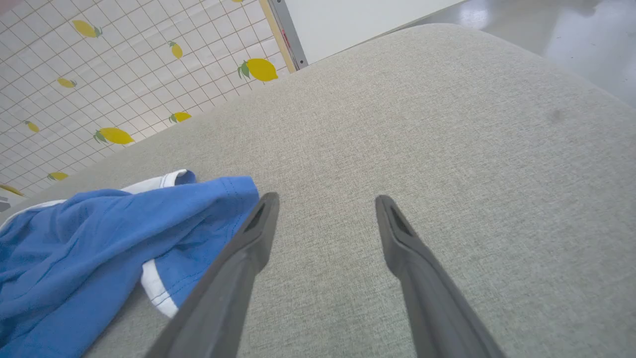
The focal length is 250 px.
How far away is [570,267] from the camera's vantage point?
128 mm

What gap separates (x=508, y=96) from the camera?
218 millimetres

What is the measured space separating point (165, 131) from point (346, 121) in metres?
0.297

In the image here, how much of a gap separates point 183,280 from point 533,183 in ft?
0.818

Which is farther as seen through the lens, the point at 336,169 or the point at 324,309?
the point at 336,169

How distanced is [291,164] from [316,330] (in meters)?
0.135

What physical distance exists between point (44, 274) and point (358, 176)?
0.852ft

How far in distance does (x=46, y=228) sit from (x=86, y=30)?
0.735 m

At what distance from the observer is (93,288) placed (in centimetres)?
17.2

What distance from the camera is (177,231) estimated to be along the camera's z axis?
0.574 feet

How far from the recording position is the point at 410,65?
28.6 cm

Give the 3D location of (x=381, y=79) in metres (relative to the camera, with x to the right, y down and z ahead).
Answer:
(0.072, -0.112, 0.283)

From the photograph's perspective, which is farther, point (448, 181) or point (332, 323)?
point (448, 181)

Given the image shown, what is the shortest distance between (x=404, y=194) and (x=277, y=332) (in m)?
0.125

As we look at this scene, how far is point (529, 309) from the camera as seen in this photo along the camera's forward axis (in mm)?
122

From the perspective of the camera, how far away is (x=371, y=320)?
13.9cm

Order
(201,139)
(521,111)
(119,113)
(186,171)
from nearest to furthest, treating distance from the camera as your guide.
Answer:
(521,111) → (186,171) → (201,139) → (119,113)

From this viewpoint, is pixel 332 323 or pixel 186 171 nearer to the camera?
pixel 332 323

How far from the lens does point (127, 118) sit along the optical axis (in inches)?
32.91

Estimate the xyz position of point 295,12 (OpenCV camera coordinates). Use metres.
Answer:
(-0.083, -0.592, 0.876)

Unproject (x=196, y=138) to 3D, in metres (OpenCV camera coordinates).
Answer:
(-0.161, -0.050, 0.321)

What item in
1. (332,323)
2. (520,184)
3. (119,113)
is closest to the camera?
(332,323)

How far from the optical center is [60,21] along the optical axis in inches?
23.98
